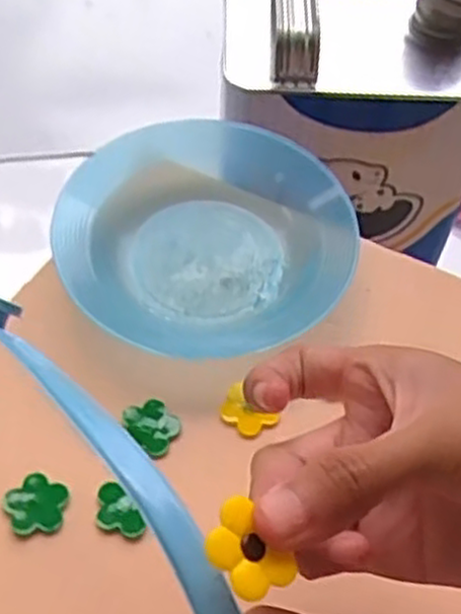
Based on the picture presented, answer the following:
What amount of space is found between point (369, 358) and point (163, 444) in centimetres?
10.7

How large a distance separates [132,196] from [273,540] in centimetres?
22.6

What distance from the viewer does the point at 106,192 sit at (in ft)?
1.192

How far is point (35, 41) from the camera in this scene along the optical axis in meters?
1.290

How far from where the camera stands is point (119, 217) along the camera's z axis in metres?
0.358

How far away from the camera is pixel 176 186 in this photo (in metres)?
0.372

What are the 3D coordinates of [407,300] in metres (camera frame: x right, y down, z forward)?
(0.080, -0.003, 0.343)

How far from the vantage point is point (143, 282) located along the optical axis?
341 millimetres

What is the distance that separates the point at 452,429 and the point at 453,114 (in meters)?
0.303

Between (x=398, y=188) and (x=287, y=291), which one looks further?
(x=398, y=188)

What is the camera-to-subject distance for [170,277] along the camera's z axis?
34.5cm

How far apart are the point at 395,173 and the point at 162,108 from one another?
0.979 m

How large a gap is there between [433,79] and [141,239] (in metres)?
0.225

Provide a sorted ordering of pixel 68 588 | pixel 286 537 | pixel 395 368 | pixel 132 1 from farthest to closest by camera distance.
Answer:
pixel 132 1, pixel 68 588, pixel 395 368, pixel 286 537

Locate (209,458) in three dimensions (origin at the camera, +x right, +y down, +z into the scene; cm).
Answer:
(-0.8, 6.0, 29.9)

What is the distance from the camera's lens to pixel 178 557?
18.0cm

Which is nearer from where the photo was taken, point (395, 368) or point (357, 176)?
point (395, 368)

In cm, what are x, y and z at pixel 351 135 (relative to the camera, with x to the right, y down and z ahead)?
(7.1, -10.0, 45.7)

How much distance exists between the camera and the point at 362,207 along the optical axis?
0.508 m

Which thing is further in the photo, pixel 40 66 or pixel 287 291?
pixel 40 66

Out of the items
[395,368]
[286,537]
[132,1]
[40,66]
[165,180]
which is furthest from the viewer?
[40,66]

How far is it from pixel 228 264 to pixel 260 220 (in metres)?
0.031

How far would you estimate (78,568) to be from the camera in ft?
0.887
